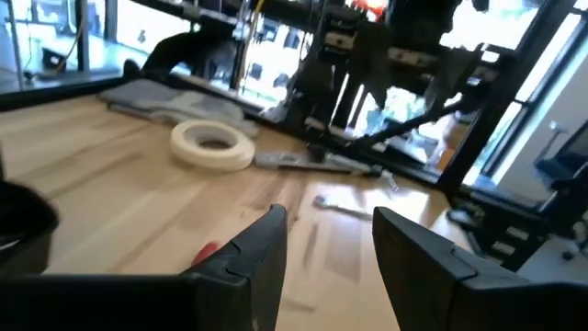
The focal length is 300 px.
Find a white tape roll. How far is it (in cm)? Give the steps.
Pixel: (193, 132)
Edge pixels: (170, 136), (253, 153)
Apparent size = sqrt((253 - 170)^2 + (153 - 136)^2) = 85 px
True size ≈ 12.7 cm
Distance = focal length * true size / apparent size = 300 * 12.7 / 85 = 44.8 cm
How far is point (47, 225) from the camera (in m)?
0.21
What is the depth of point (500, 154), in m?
2.97
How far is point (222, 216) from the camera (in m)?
0.37
